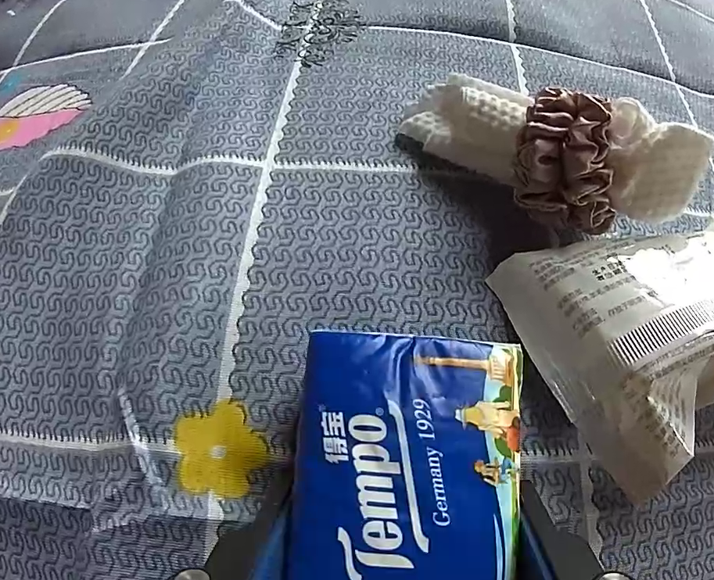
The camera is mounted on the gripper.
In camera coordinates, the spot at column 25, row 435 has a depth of 0.120m.
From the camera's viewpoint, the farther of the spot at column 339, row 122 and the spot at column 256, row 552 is the spot at column 339, row 122.
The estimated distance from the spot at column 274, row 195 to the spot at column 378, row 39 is 0.116m.
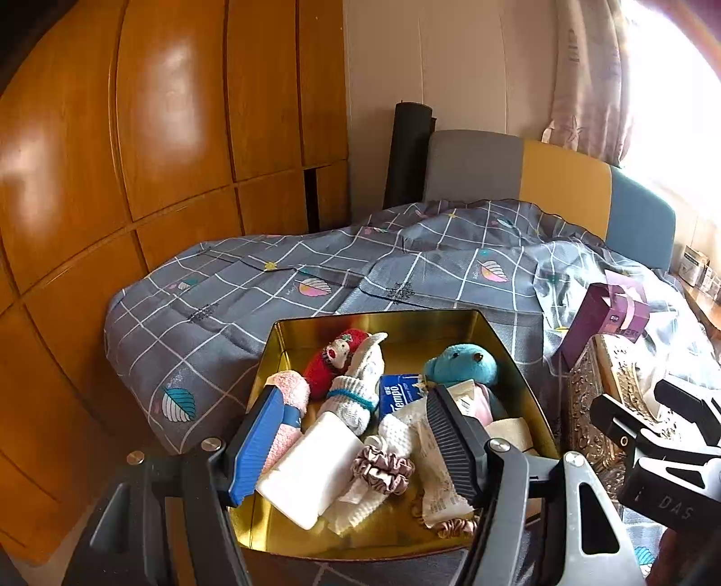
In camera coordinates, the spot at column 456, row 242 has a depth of 0.648m.
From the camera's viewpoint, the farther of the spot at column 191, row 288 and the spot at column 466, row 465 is the spot at column 191, row 288.
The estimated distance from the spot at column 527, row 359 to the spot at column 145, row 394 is 0.562m.
